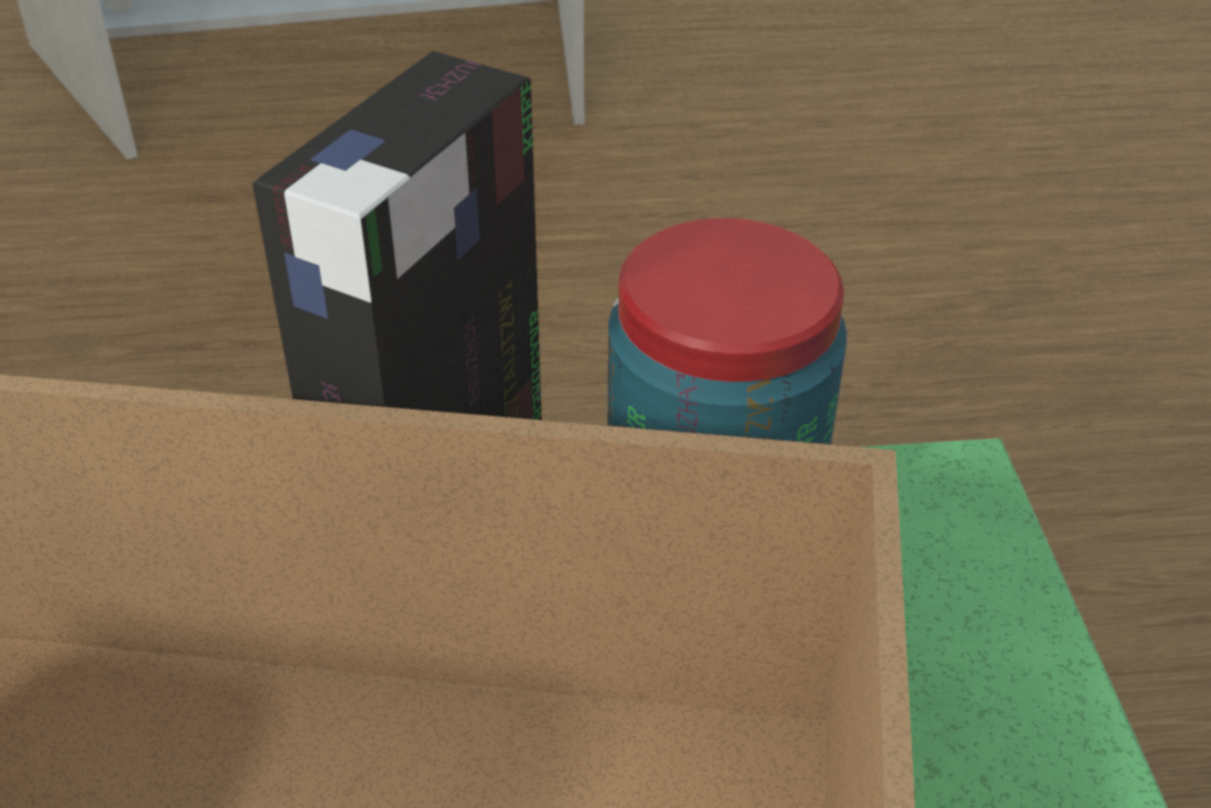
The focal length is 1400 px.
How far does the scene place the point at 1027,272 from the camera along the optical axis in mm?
1705

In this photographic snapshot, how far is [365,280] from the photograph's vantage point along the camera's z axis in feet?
1.24

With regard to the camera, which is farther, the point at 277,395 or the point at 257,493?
the point at 277,395

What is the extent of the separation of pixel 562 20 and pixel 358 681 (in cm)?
180.5

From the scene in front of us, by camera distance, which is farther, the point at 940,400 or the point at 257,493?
the point at 940,400

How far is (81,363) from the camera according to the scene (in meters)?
1.56

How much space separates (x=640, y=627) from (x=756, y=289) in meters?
0.11

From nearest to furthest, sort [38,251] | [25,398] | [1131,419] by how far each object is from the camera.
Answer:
1. [25,398]
2. [1131,419]
3. [38,251]

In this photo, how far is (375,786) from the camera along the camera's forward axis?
44.2 cm

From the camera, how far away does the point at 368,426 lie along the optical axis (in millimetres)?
398

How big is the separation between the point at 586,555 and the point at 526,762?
0.251 ft

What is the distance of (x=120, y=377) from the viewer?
154.7 centimetres

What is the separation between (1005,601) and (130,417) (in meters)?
0.31

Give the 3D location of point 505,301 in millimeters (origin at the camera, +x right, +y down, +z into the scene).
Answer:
(-33, -34, 457)

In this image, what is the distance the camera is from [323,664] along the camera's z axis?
474 mm

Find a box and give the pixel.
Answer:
(412, 248)

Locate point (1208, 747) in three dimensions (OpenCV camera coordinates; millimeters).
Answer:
(513, 293, 1190)

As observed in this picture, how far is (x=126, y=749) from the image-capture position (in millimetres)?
452
